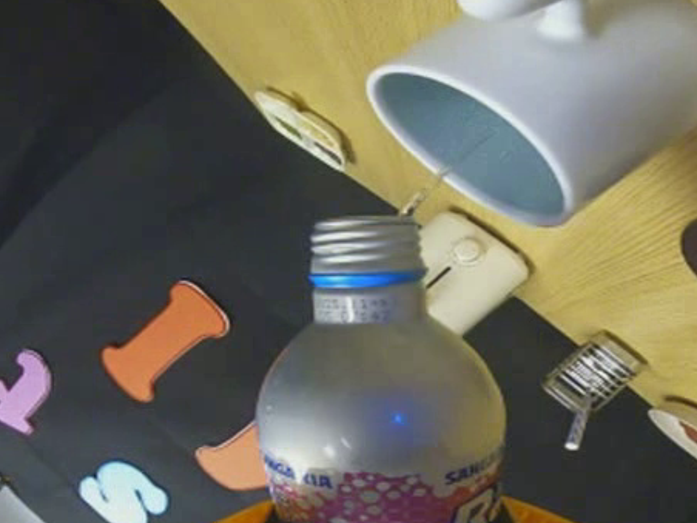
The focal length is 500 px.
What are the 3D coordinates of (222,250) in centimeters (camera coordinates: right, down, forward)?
(-19.8, -2.3, 78.3)

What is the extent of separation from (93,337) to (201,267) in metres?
0.24

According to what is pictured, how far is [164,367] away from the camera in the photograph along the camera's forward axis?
30.36 inches

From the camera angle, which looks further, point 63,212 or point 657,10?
point 63,212

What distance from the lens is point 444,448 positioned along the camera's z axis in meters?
0.10

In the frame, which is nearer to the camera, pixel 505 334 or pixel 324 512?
pixel 324 512

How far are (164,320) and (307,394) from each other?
73.6 centimetres

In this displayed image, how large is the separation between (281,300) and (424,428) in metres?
0.70

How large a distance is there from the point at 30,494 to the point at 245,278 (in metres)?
0.69

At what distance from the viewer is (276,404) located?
0.11 metres

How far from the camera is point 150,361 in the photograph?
77.1cm

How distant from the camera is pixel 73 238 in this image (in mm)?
757

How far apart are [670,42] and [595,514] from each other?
898 millimetres

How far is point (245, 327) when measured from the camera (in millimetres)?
778

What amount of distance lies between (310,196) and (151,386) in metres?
0.44

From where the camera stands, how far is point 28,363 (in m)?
0.76

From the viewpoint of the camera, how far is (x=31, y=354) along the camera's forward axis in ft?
2.51

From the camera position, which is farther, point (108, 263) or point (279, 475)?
point (108, 263)

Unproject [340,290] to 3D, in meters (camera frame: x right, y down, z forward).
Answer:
(-0.002, 0.007, 0.109)

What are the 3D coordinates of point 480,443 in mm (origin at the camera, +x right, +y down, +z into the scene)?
(29, 45, 101)

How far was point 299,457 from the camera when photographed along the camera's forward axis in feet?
0.33
